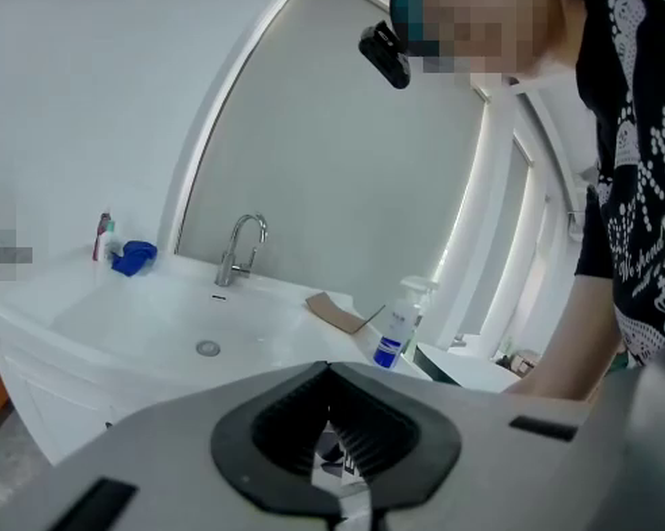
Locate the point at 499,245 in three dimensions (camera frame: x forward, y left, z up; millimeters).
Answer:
(1607, -1571, 188)

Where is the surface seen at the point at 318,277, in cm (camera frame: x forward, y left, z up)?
(102.2, 7.2, -6.2)

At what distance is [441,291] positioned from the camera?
133.9 centimetres

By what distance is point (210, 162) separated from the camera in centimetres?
70.6

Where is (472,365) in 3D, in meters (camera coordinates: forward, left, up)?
(0.952, -0.788, -0.563)

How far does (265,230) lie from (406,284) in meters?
0.39

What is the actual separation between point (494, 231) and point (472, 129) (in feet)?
2.58

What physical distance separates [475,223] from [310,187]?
1.13 meters

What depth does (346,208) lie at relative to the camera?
0.99 meters

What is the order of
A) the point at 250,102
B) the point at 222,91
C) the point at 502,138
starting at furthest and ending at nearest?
the point at 502,138 → the point at 250,102 → the point at 222,91

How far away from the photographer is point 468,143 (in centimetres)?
119.4

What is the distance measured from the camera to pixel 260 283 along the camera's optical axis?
70.8 cm

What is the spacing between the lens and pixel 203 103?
0.52 metres

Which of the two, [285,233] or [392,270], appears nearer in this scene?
[285,233]

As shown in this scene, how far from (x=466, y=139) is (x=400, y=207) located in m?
0.83

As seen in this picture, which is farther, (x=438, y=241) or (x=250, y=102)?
(x=438, y=241)

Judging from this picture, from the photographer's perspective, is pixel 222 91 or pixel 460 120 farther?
pixel 460 120

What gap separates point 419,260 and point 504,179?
0.95 meters

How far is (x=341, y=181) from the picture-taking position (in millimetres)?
939

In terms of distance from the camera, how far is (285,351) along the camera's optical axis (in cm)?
50.8

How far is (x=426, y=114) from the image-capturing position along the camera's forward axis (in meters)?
1.01

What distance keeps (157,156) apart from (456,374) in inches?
56.18

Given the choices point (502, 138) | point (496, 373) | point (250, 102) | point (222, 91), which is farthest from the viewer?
point (502, 138)
